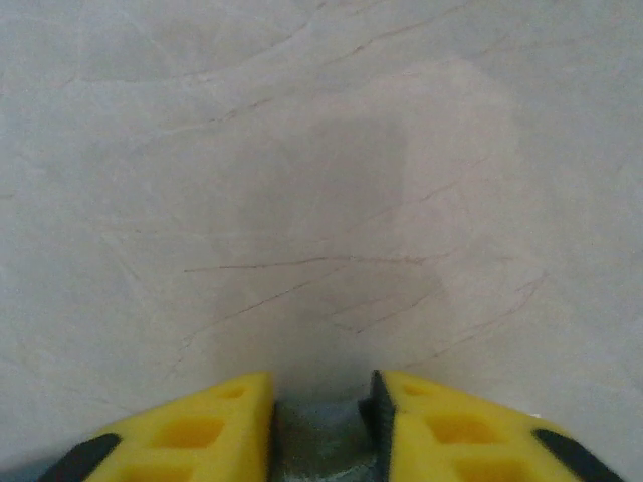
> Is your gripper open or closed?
Partly open
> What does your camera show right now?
My two yellow gripper fingers are at the bottom of the view, in front of a pale greyish-beige surface with thin brown lines running across it and a soft shadow.
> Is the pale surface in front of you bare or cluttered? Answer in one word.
Bare
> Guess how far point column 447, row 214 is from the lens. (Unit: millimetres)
about 88 mm
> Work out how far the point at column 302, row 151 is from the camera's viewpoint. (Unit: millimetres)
about 86 mm
